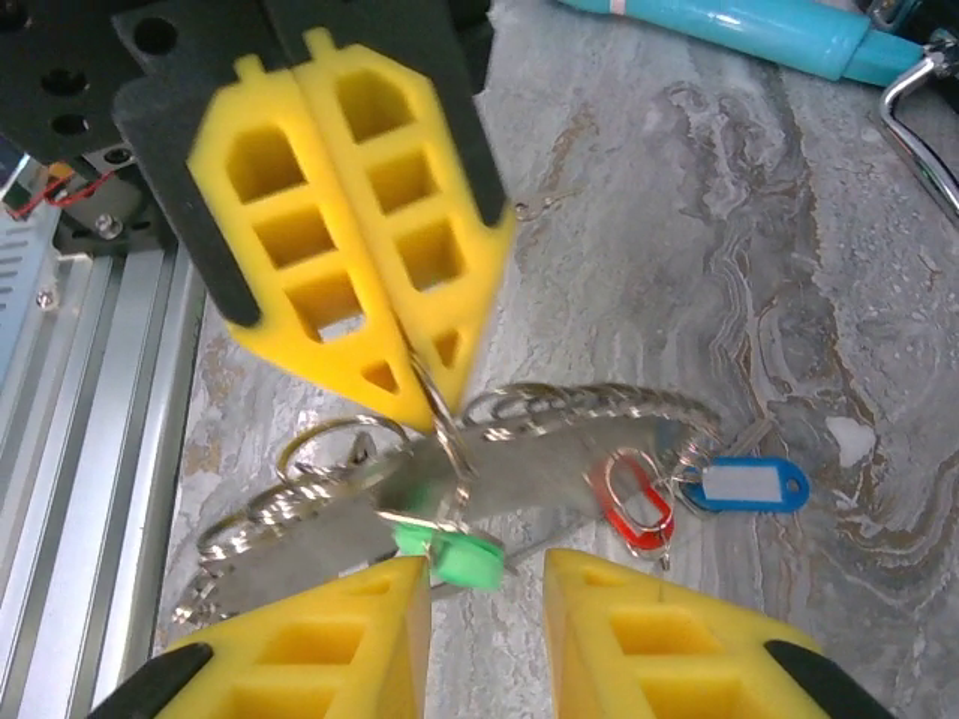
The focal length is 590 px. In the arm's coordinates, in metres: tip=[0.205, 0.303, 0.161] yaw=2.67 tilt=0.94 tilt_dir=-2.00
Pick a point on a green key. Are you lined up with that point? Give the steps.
Green key: pixel (465, 562)
Where the gripper would land if lowered straight down: (510, 638)
Offset right in the picture ≈ -0.005 m
Offset up in the picture ≈ 0.005 m
Picture right, in the arm's axes = (cos(yaw), sin(yaw)) = (cos(2.67), sin(2.67)) = (-0.891, 0.454)
Picture up, in the arm's axes = (-sin(yaw), cos(yaw)) = (-0.454, -0.891)
Move = offset right · picture right + offset up · picture up = -0.005 · (-0.891, 0.454) + 0.005 · (-0.454, -0.891) = (0.002, -0.007) m
Goal = tip + move = (0.205, 0.303) + (0.002, -0.007) = (0.207, 0.296) m
Distance to move = √(0.002² + (-0.007)²) = 0.007 m
Lined up (within 0.02 m)? 0.007 < 0.02, so yes
